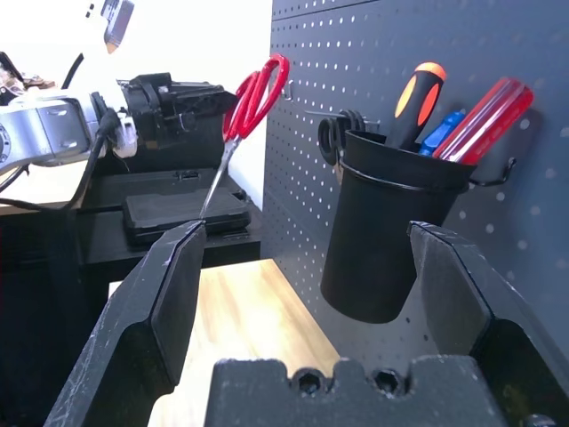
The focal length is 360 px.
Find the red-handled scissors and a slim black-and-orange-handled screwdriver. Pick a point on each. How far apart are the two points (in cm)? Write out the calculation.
Red-handled scissors: pixel (242, 120), depth: about 33.6 cm
Slim black-and-orange-handled screwdriver: pixel (415, 106), depth: about 24.4 cm
Offset across the image: about 13.0 cm
Depth offset = 33.6 - 24.4 = 9.2 cm
Straight-line distance = sqrt(offset across the image^2 + depth offset^2) = sqrt(13.0^2 + 9.2^2) = 15.9 cm
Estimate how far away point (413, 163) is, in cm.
19.4
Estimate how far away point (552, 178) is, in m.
0.211
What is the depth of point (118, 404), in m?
0.071
